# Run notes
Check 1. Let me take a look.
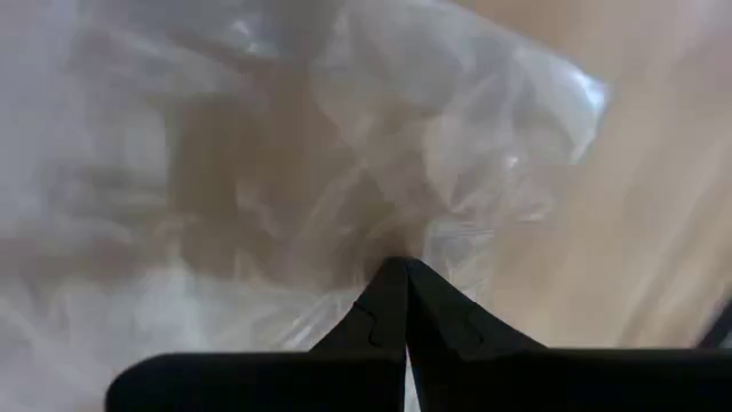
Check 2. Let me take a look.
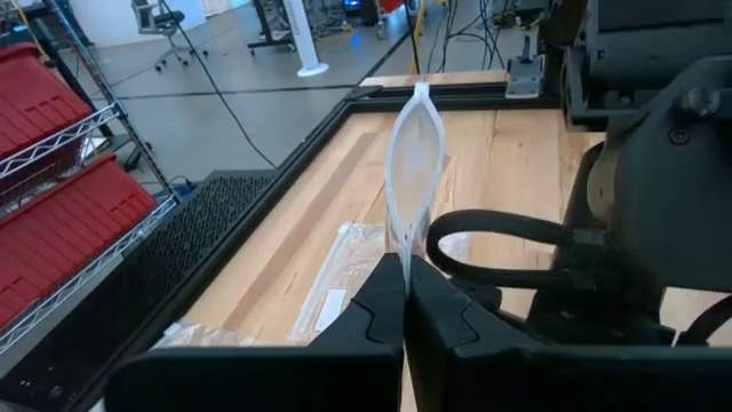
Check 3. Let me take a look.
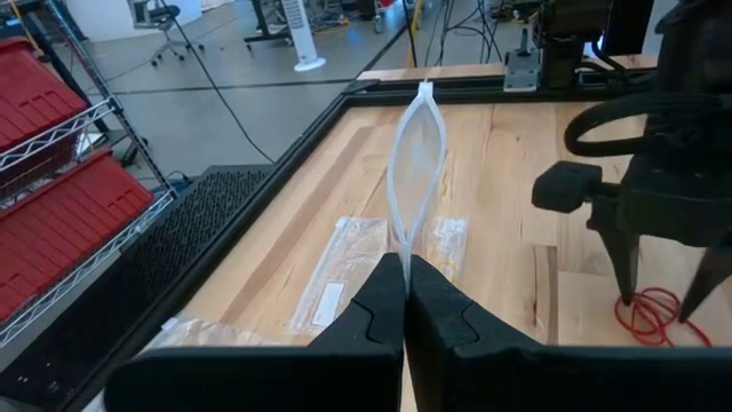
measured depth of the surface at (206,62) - 175.4 inches
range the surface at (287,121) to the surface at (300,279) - 96.0 inches
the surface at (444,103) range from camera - 25.6 inches
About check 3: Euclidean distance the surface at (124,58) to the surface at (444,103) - 210.7 inches
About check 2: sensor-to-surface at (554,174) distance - 18.1 inches
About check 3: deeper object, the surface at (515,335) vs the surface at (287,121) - the surface at (287,121)
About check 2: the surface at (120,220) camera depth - 45.3 inches
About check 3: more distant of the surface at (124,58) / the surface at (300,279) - the surface at (124,58)
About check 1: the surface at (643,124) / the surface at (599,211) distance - 1.0 inches
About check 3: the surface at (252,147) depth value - 96.4 inches
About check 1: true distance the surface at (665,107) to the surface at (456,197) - 2.5 inches
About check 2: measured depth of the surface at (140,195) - 47.5 inches
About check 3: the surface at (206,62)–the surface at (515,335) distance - 202.8 inches
